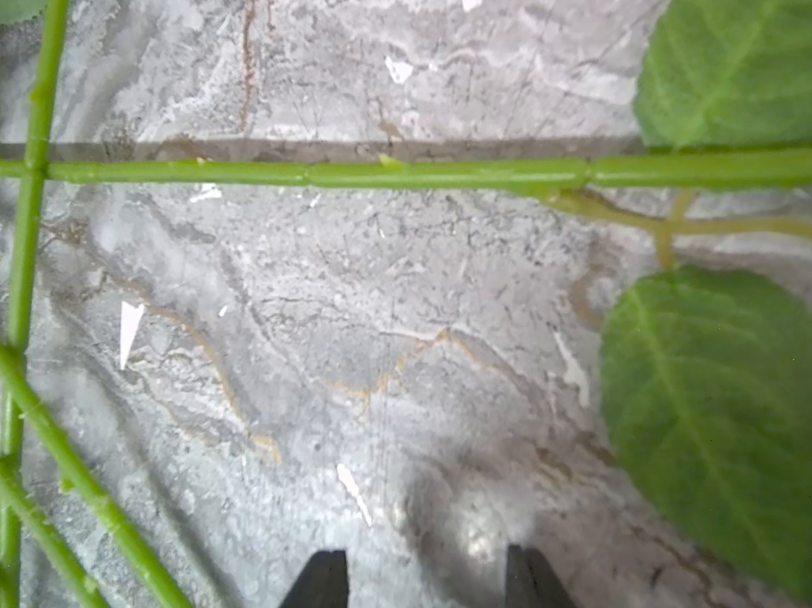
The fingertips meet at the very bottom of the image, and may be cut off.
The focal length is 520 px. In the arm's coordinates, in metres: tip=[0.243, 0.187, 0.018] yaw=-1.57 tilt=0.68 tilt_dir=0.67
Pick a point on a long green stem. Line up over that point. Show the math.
Long green stem: at (314, 172)
Going straight down, the gripper lands at: (459, 552)
Offset right in the image ≈ -0.027 m
Offset up in the image ≈ 0.072 m
Image right, in the arm's axes = (cos(yaw), sin(yaw)) = (cos(-1.57), sin(-1.57)) = (0.001, -1.000)
Image up, in the arm's axes = (-sin(yaw), cos(yaw)) = (1.000, 0.001)
Move = offset right * image right + offset up * image up = -0.027 * (0.001, -1.000) + 0.072 * (1.000, 0.001) = (0.072, 0.027) m
New position = tip + move = (0.243, 0.187) + (0.072, 0.027) = (0.315, 0.214) m
Length of the move = sqrt(0.072^2 + 0.027^2) = 0.077 m
Lined up before the move (within 0.02 m)? 0.077 >= 0.02, so no
